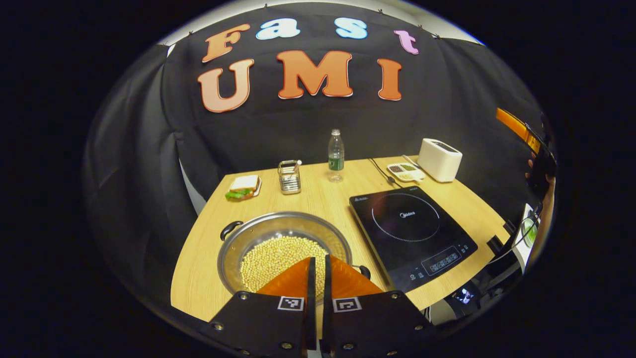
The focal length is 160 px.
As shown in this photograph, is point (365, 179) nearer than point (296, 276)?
No

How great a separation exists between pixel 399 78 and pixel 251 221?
0.897 metres

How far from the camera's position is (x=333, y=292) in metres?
0.078

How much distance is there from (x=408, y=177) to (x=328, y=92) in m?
0.551

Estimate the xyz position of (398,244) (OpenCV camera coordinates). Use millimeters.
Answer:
(170, 151, 281)

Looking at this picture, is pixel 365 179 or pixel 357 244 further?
pixel 365 179

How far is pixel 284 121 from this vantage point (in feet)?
2.233

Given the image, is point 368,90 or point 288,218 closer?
point 288,218

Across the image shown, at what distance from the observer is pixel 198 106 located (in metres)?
0.515

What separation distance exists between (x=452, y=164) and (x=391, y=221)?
1.458 ft

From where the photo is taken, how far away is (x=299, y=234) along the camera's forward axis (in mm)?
361

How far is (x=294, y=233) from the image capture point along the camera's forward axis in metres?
0.363

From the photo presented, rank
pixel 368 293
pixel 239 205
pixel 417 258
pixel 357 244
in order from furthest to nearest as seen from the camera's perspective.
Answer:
1. pixel 239 205
2. pixel 357 244
3. pixel 417 258
4. pixel 368 293

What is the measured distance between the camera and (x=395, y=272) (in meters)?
0.224

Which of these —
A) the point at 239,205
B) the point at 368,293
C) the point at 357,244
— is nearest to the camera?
the point at 368,293

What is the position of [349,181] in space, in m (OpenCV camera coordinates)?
(0.124, 0.000, 0.609)

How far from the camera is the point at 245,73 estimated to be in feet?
1.605

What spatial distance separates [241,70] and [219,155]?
0.492 m

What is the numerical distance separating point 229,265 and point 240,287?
0.058 meters

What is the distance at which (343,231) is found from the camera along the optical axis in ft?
1.263

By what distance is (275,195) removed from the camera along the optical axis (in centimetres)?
55.8

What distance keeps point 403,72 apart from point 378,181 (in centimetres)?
64.2

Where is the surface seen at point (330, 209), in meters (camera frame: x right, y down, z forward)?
(0.038, 0.096, 0.468)
